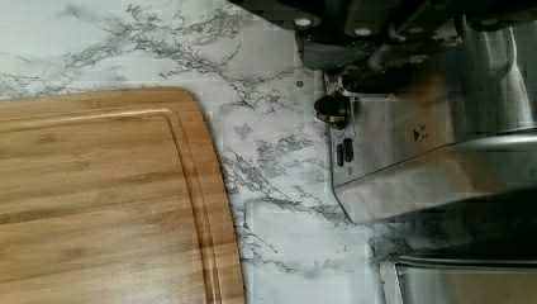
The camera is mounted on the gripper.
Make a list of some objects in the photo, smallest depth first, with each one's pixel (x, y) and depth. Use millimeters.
- stainless steel toaster: [459, 124], 165 mm
- wooden cutting board: [107, 196], 270 mm

